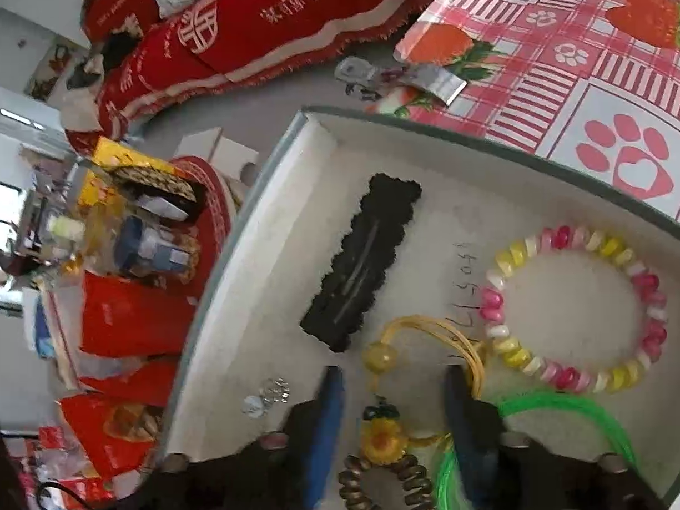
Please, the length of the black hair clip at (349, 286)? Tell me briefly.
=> 78 millimetres.
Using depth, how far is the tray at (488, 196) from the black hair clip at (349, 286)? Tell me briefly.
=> Estimated: 70 millimetres.
